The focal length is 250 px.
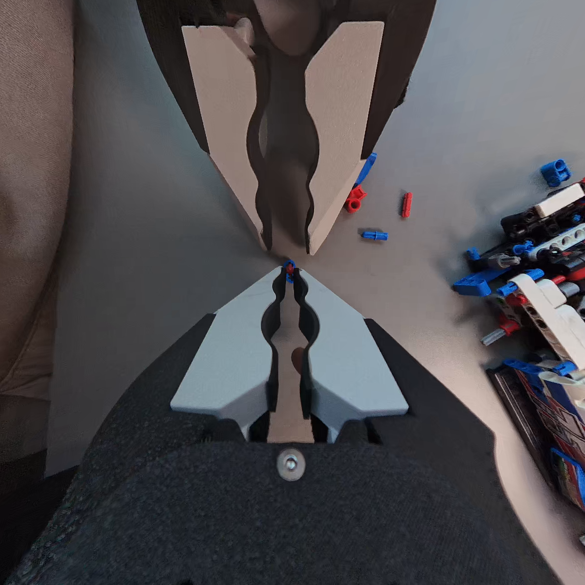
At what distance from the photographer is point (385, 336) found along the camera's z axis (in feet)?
0.283

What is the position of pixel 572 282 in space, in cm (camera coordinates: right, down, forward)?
(16.2, -0.6, 14.2)

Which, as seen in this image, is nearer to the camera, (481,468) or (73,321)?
(481,468)

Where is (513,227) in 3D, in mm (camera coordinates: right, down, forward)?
(134, -39, 149)

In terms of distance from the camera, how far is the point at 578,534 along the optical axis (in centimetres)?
17.7

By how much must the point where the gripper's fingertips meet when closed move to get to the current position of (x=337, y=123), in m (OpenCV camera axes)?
(0.018, -0.053, -0.055)

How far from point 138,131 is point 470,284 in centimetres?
23.2

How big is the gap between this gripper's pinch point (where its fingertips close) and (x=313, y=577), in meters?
0.129

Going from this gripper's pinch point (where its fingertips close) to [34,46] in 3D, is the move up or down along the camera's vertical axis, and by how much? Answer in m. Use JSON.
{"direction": "up", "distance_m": 0.119}

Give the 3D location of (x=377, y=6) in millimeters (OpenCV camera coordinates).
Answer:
(26, -87, 75)

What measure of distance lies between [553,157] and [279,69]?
187mm

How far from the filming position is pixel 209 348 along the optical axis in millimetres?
81

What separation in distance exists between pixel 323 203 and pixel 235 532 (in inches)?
4.70

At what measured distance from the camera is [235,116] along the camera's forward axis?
0.331 ft

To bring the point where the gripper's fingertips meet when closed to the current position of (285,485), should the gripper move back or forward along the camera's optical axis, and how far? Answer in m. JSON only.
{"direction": "back", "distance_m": 0.106}

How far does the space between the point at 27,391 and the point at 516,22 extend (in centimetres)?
43.1

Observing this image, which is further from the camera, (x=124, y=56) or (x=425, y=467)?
(x=124, y=56)

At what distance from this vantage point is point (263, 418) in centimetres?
17.0

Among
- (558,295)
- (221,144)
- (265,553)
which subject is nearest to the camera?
(265,553)

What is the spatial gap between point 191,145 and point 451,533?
203mm

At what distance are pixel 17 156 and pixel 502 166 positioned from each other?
11.47 inches

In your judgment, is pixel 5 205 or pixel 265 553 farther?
pixel 5 205

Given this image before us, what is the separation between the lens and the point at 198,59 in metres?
0.090

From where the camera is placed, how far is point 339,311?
0.322 feet

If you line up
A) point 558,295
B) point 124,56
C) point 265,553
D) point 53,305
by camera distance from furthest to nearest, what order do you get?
point 53,305, point 124,56, point 558,295, point 265,553

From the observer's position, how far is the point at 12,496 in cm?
16.6

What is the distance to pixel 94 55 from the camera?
15.6cm
